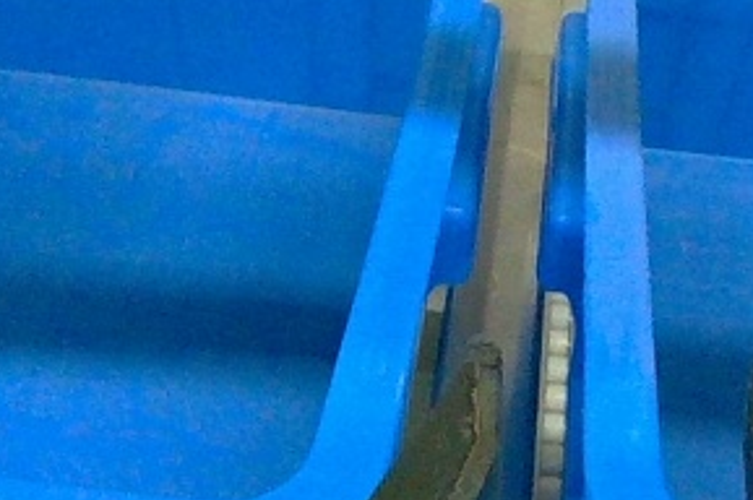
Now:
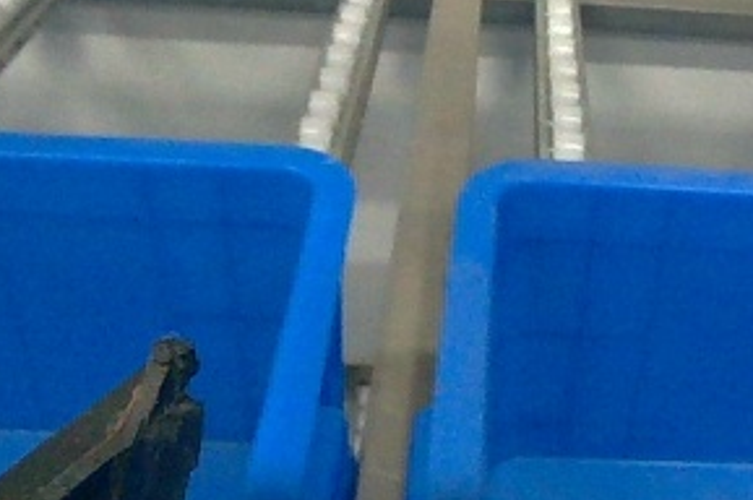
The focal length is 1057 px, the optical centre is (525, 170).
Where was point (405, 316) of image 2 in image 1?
[511, 24]
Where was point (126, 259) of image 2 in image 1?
out of view
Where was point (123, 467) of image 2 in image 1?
on the gripper
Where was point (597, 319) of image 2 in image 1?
[708, 3]
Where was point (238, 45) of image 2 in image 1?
out of view
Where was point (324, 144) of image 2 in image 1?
out of view
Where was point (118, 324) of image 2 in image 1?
out of view
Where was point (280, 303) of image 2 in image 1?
out of view
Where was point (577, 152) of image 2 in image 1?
out of view
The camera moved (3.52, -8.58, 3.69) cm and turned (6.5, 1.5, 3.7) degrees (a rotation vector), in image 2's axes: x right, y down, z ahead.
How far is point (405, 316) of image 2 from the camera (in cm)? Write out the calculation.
In image 1: (511, 24)
Lens distortion: small
Without the rotation = (511, 24) rotated by (-6.5, -1.5, -3.7) degrees = (478, 147)
Disparity in y = 147 - 316 = -169 px
Pixels from centre = 147 - 170 = -23 px
Depth = (focal length * move down - pixels from centre * move ahead) / disparity = (1057 * (-8.58) - (-23) * 3.69) / (-169) = (-9069.06 - (-84.87)) / (-169) = -8984.19 / (-169) = 53.2 cm
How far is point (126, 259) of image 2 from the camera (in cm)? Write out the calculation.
In image 1: out of view, so can't triangulate
Depth ~ 40.8 cm
